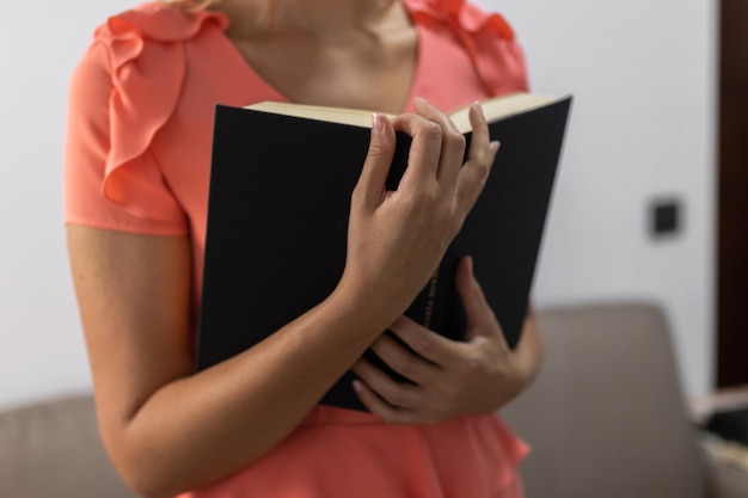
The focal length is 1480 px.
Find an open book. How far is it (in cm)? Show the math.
Position in the image: (311, 219)
Edge pixels: (207, 244), (551, 186)
Span in the image = sqrt((551 - 207)**2 + (244 - 186)**2) = 349 px
Physical span ~ 27.0 cm
Distance from the camera = focal length * physical span / span in the image = 1480 * 27.0 / 349 = 114.5 cm
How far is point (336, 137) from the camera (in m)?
1.083
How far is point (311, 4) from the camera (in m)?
1.297
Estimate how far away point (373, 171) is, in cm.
106.8
